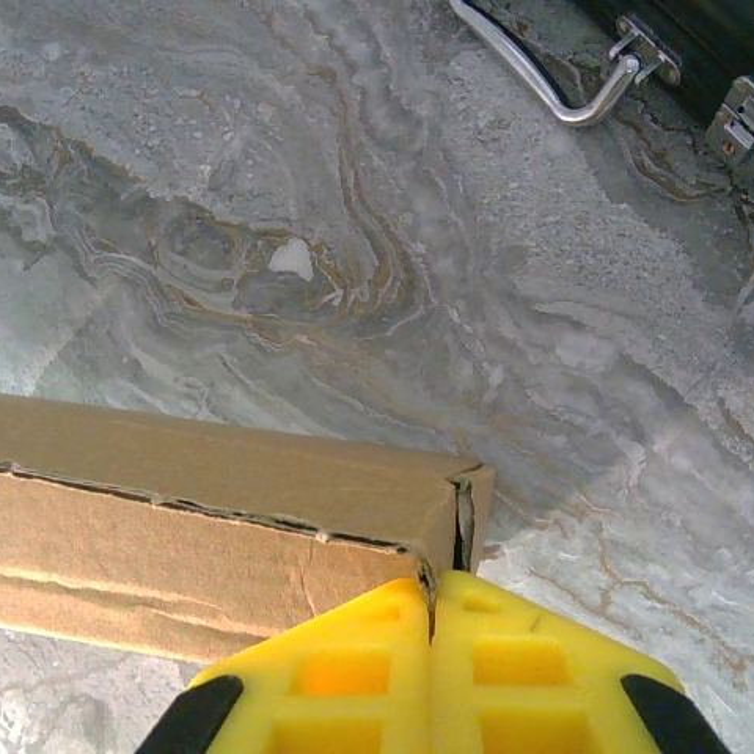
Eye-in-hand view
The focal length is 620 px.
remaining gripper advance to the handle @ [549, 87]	21.8 centimeters
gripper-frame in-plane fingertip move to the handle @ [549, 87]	Right 5.3 centimeters, up 7.3 centimeters
